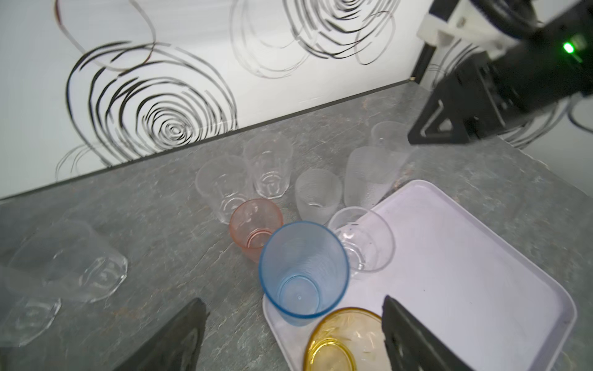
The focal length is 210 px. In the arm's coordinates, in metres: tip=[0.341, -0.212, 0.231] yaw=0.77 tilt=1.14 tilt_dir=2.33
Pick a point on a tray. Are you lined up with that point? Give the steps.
Tray: at (491, 304)
Where the gripper would land if it went straight down: (290, 345)
Error right in the image ≈ 0.291 m
Error up in the image ≈ 0.043 m
Image right, in the arm's axes = (cos(yaw), sin(yaw)) = (cos(0.77), sin(0.77)) = (0.718, 0.696)
Image up, in the arm's axes = (-sin(yaw), cos(yaw)) = (-0.696, 0.718)
Move = error right × image right + error up × image up = 0.291 × (0.718, 0.696) + 0.043 × (-0.696, 0.718) = (0.179, 0.233) m
New position = tip + move = (0.341, -0.212) + (0.179, 0.233) = (0.520, 0.021) m
Distance to move = √(0.179² + 0.233²) = 0.294 m
Lined up (within 0.02 m)? 0.294 ≥ 0.02, so no
